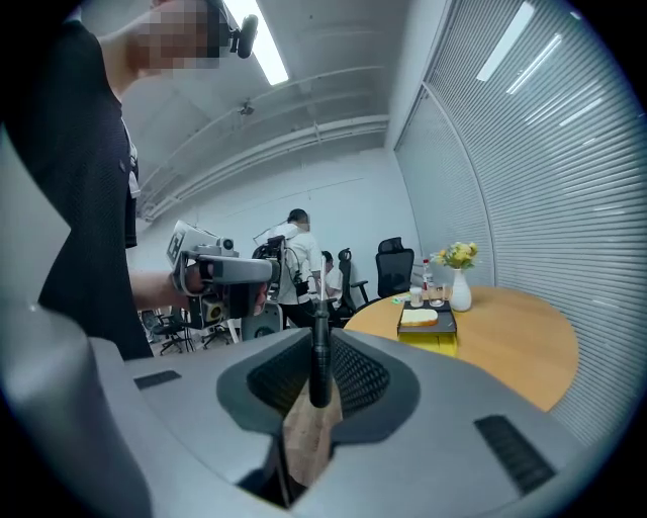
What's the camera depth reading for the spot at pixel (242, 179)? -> 2.46m.
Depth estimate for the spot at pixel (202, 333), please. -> 2.13m.
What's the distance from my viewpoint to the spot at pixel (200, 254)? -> 0.18m.
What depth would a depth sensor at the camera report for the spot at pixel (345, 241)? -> 2.13m.
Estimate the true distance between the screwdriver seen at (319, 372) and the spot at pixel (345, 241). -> 2.08m.
